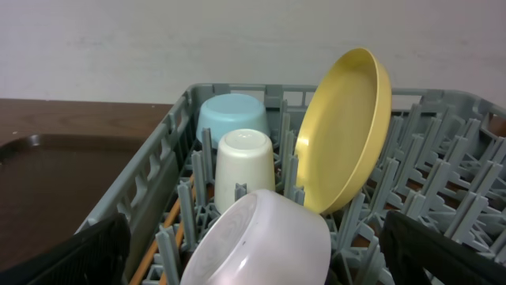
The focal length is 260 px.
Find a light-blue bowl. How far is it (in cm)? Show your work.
Pixel: (232, 112)
Opposite edges: (198, 126), (265, 110)
Apparent size = √((265 − 198)² + (126 − 110)²) = 69 px
Physical size ≈ 10.0 cm
Depth = focal length × physical size / apparent size = 260 × 10.0 / 69 = 37.7 cm
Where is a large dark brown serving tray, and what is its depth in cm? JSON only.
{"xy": [60, 169], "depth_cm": 40.2}
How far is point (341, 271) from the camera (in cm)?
24.6
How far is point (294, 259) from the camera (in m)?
0.146
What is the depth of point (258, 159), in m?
0.259
